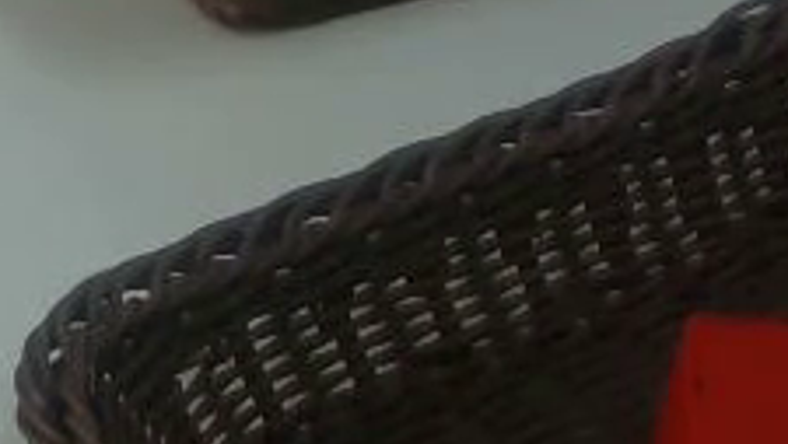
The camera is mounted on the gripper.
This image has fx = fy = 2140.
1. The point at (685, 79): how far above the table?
Its height is 6.0 centimetres.
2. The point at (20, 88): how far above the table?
Its height is 0.0 centimetres.
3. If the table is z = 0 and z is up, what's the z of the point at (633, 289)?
Its height is 1.5 centimetres.
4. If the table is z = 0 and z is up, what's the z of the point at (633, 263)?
Its height is 2.1 centimetres.
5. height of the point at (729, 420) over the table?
Its height is 6.0 centimetres.
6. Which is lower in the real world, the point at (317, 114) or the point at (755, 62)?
It's the point at (317, 114).
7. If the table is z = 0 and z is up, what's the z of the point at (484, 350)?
Its height is 1.5 centimetres.
